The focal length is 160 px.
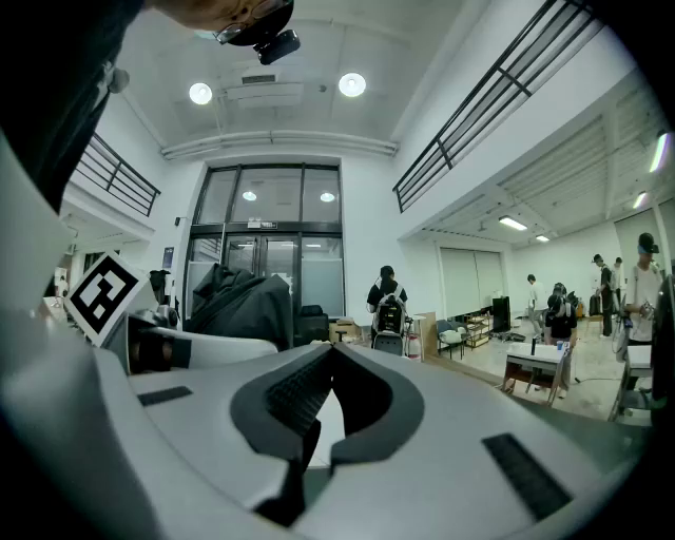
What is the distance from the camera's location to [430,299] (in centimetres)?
313.6

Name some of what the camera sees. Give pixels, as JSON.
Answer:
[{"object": "umbrella", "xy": [240, 306]}]

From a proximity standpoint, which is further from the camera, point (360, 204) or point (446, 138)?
point (360, 204)

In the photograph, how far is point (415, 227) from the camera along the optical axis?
263.4 cm

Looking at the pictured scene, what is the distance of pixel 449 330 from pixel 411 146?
3952 mm

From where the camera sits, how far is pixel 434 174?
2.187 m

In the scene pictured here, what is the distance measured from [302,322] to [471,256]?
4805 mm

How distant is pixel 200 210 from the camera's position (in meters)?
3.005

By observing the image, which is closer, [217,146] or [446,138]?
[446,138]

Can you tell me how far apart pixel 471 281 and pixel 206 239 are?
674.2 centimetres

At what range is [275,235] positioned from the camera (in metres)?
3.168

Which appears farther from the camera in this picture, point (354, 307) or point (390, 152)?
point (390, 152)

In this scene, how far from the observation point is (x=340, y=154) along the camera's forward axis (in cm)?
345.9

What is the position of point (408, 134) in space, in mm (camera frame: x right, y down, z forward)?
(1610, -2938, 2741)

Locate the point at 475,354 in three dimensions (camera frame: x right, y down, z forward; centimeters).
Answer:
(284.1, 179.3, 238.8)

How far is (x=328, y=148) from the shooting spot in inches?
132.27

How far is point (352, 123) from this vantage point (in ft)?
9.455

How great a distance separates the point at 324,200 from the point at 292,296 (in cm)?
222.3
